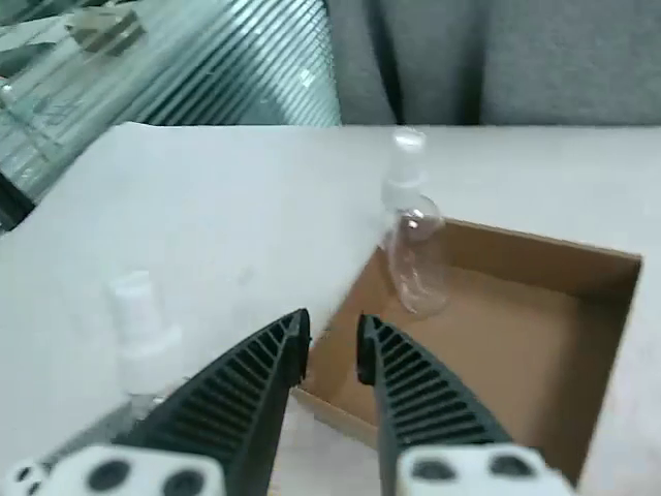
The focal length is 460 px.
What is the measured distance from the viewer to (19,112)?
0.638m

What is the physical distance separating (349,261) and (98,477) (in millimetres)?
324

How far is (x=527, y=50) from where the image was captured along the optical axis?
0.389 m

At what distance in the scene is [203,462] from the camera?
0.246ft

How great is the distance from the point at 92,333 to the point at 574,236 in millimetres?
423

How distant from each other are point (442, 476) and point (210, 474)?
0.036 metres

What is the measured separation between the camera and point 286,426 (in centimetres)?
31.7

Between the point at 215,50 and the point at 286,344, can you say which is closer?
the point at 286,344

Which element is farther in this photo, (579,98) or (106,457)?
(579,98)

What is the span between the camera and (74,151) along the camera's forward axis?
706 millimetres

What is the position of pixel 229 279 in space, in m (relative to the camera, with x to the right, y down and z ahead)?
(-0.100, 0.028, 0.423)

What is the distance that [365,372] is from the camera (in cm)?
12.3

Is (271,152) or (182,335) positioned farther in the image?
(271,152)

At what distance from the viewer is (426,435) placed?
8.5 centimetres

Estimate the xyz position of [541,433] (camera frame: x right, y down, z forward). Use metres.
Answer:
(0.113, 0.104, 0.263)

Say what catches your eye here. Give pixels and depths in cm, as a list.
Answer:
- box [516, 342]: 30.1 cm
- bottle [415, 253]: 30.2 cm

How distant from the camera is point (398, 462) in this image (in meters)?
0.079
